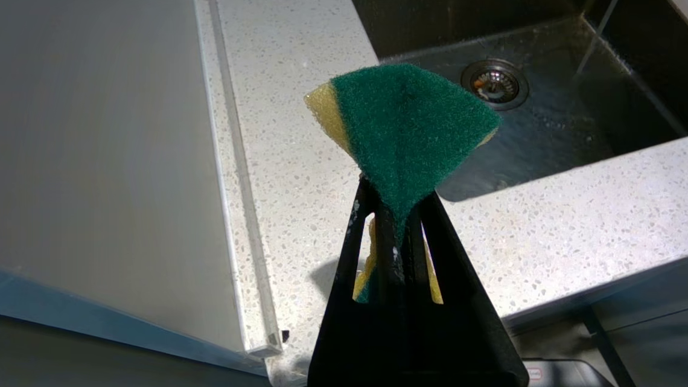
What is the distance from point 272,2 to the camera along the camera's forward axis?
34.9cm

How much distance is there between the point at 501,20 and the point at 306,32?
393mm

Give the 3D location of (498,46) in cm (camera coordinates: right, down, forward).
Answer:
(24.0, -22.7, 60.1)

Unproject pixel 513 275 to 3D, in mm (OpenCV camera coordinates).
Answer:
(109, 53, 247)

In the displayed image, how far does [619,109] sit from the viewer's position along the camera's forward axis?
558 millimetres

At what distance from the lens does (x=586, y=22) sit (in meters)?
0.621

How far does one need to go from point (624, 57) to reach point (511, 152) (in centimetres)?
27.0

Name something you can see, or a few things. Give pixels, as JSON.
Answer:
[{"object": "green-and-yellow sponge", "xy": [407, 121]}]

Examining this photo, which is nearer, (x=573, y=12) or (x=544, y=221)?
(x=544, y=221)

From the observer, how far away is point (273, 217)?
0.818ft

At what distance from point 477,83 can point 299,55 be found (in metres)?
0.346

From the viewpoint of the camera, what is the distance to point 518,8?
22.79 inches

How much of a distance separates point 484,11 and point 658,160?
1.227 ft

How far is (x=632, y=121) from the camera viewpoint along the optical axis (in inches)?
21.72

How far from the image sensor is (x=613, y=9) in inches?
22.40

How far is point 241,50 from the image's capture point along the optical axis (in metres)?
0.316

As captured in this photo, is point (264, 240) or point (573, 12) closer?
point (264, 240)

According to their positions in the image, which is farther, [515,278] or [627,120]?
[627,120]
